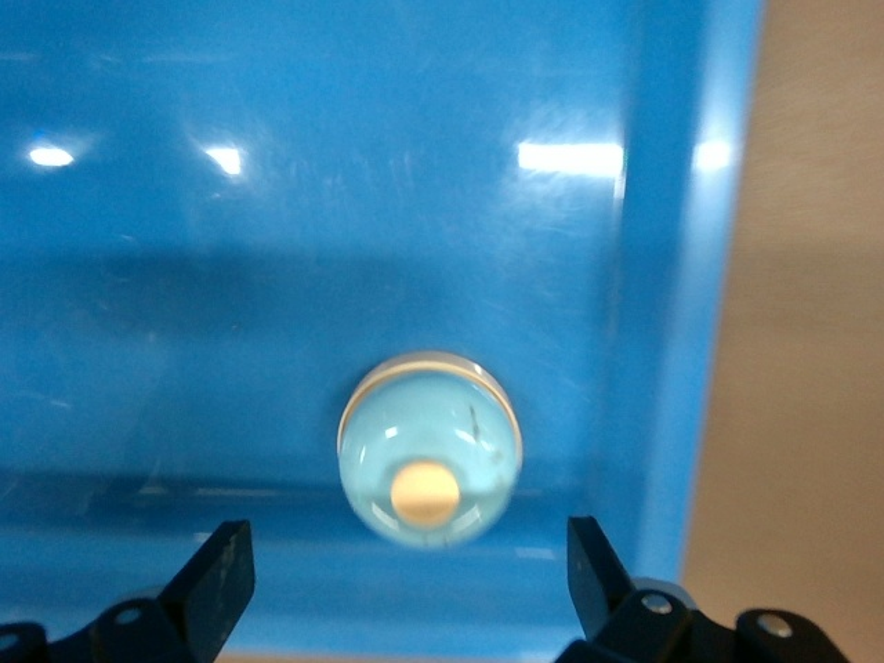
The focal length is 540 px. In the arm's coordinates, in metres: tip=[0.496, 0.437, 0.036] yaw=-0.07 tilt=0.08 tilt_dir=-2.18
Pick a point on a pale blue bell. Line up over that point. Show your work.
Pale blue bell: at (430, 448)
Where the gripper would land: (410, 528)
Gap right in the image ≈ 0.006 m
Gap up in the image ≈ 0.025 m
Image right, in the arm's axes = (cos(yaw), sin(yaw)) = (cos(-0.07), sin(-0.07)) = (0.998, -0.070)
Image up, in the arm's axes = (-sin(yaw), cos(yaw)) = (0.070, 0.998)
Move = gap right * image right + gap up * image up = 0.006 * (0.998, -0.070) + 0.025 * (0.070, 0.998) = (0.008, 0.025) m
New position = tip + move = (0.496, 0.437) + (0.008, 0.025) = (0.504, 0.462) m
Distance to move = sqrt(0.008^2 + 0.025^2) = 0.026 m
Lined up already (within 0.02 m)? 0.026 >= 0.02, so no
